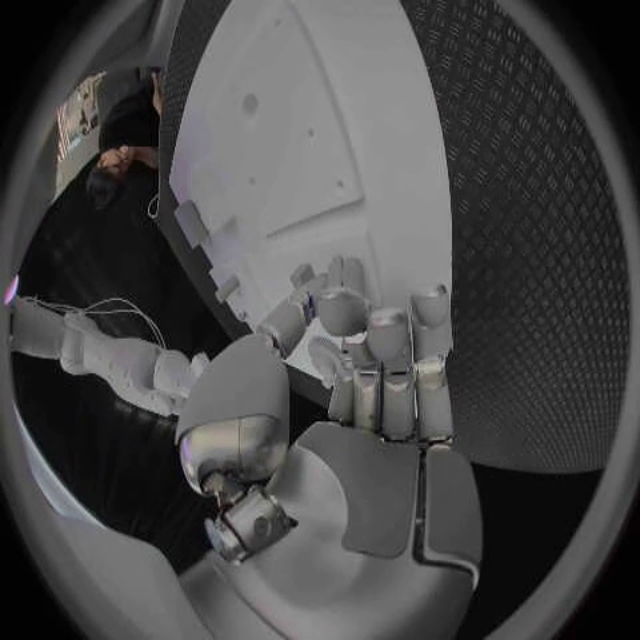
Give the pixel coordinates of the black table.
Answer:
(534,240)

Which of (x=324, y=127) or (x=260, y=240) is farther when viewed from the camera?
(x=260, y=240)

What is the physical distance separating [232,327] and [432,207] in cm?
54.5

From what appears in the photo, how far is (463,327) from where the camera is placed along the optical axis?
0.11m

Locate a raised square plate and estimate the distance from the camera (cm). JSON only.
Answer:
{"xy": [286, 148], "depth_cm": 9.7}

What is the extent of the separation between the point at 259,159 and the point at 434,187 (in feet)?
0.40

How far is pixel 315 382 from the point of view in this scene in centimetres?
35.9

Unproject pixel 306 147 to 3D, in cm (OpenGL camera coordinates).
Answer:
(-1.0, 8.5, -9.1)

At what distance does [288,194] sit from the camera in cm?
11.9

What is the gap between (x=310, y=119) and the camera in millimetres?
79

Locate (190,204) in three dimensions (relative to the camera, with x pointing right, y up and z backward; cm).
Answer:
(-20.0, 13.9, -20.7)

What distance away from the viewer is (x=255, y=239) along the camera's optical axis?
0.18 meters

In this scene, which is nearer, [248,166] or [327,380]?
[248,166]

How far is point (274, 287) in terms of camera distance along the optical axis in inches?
8.48

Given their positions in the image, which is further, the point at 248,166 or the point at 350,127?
the point at 248,166

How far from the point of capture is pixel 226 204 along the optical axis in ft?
0.56

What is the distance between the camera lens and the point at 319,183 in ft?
0.33

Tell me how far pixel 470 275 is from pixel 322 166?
107 mm

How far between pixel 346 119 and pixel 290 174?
0.05m

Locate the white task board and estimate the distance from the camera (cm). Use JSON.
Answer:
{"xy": [334, 119], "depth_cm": 7.4}
